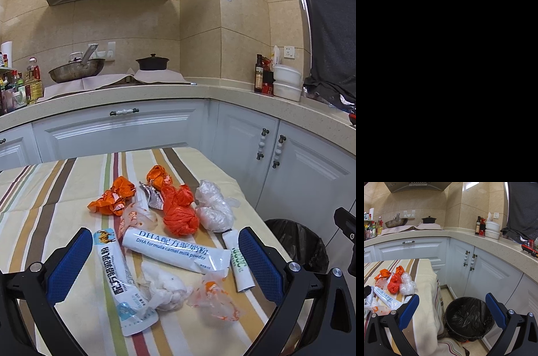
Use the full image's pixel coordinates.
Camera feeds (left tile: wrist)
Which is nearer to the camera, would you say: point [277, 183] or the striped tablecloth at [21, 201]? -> the striped tablecloth at [21, 201]
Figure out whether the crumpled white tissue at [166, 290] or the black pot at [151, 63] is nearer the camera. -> the crumpled white tissue
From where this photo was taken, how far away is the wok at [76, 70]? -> 0.614 metres
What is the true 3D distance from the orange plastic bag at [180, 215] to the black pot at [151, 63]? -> 0.913 metres
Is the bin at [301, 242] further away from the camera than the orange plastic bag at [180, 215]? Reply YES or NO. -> YES
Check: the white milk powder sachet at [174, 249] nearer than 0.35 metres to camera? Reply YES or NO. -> YES
